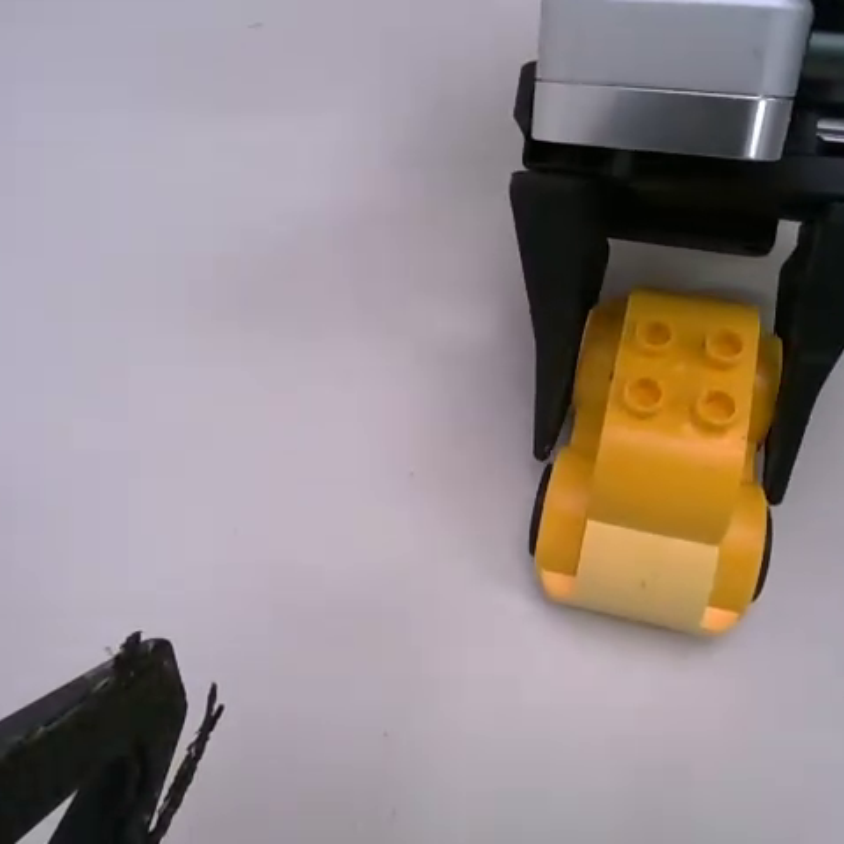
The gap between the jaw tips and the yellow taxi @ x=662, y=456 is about 80 mm.
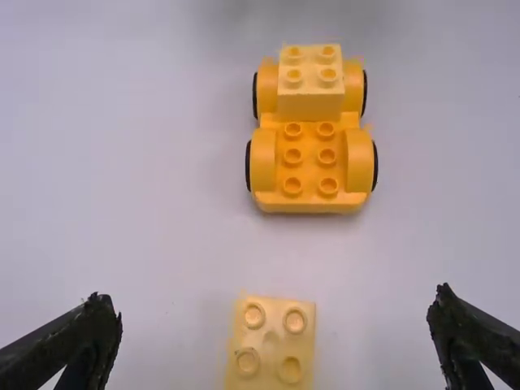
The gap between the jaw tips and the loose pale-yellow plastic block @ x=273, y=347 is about 29 mm.
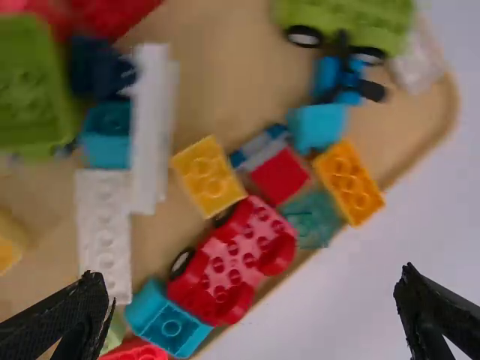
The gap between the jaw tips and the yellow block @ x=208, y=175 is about 112 mm.
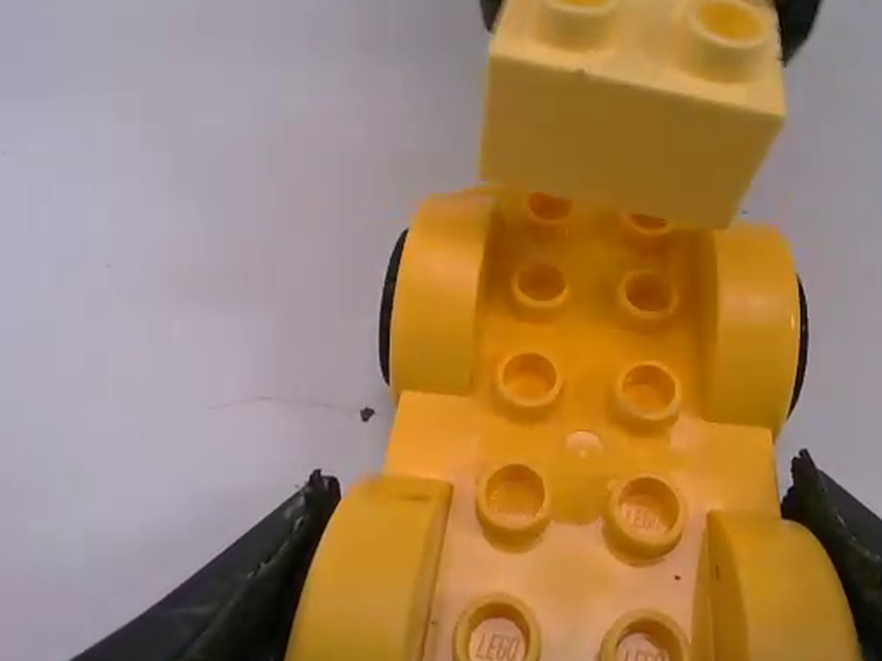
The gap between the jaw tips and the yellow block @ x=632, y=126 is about 55 mm.
